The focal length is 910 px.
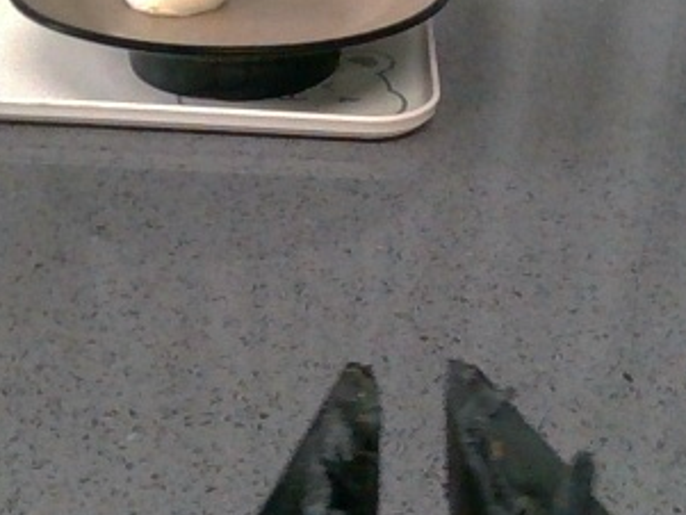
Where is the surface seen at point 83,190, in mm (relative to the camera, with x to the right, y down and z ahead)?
(-109, -28, 378)

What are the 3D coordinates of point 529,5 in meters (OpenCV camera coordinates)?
(0.124, -0.168, 0.595)

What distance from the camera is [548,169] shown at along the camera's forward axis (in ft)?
1.335

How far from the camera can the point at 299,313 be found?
1.040 ft

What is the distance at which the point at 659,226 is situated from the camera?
14.59 inches

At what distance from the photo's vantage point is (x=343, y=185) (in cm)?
38.9

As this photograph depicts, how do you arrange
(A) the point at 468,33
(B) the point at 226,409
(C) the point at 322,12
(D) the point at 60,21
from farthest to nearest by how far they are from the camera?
(A) the point at 468,33 → (C) the point at 322,12 → (D) the point at 60,21 → (B) the point at 226,409

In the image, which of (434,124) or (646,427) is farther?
(434,124)

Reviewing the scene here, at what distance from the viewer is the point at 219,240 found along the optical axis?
1.151 ft

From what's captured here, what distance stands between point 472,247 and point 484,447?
27.3 centimetres

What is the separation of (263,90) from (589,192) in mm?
164

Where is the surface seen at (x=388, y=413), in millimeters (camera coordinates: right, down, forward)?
(13, 47, 278)

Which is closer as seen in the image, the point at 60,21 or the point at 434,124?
the point at 60,21

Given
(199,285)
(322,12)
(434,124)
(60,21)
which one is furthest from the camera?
(322,12)

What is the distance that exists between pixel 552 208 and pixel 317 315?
122mm

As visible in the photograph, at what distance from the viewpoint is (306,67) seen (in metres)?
0.449

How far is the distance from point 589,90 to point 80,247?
0.920 ft

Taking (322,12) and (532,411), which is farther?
(322,12)

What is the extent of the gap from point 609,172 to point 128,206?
0.692 feet

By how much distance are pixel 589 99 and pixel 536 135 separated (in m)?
0.057

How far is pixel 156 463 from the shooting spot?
0.258m

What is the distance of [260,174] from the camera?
393 mm

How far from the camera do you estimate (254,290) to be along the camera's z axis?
1.068 feet
